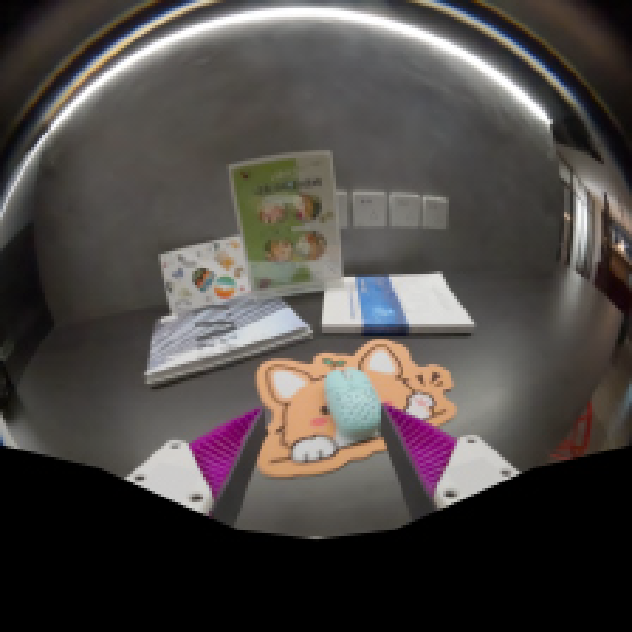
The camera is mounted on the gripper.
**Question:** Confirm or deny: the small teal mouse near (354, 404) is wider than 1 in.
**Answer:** Yes.

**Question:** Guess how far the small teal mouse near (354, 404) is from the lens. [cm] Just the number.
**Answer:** 26.0

